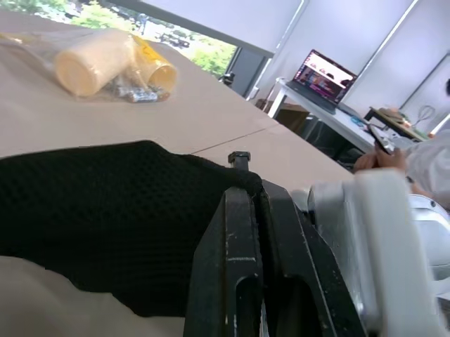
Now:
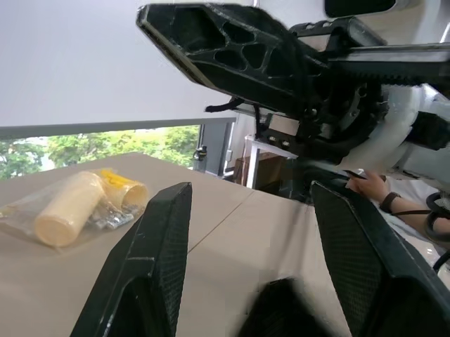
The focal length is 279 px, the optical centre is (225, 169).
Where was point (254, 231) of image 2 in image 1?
[271, 157]
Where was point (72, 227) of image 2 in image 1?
[96, 76]
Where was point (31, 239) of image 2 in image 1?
[48, 78]
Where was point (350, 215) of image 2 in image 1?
on the gripper
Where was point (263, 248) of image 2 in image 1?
[277, 174]
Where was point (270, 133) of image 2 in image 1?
moved
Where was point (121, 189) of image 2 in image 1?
[153, 64]
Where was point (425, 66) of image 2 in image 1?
moved
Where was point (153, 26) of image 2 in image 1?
moved
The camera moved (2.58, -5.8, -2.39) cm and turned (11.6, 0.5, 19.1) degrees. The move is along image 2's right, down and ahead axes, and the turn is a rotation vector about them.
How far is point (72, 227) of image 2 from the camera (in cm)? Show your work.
Same point in image 1: (96, 76)
Lens distortion: small
Without the rotation = (96, 76) rotated by (-11.6, -0.5, -19.1) degrees = (83, 180)
Shift in y = 180 − 227 = -47 px
Pixels from centre = 180 − 169 = 11 px
Depth = (focal length × move down − pixels from centre × move ahead) / shift = (279 × (-5.8) − 11 × (-2.39)) / (-47) = (-1618.2 − (-26.29)) / (-47) = -1591.91 / (-47) = 33.9 cm
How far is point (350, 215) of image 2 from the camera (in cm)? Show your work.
Same point in image 1: it moves with the camera, so can't triangulate
Depth ≈ 7.2 cm
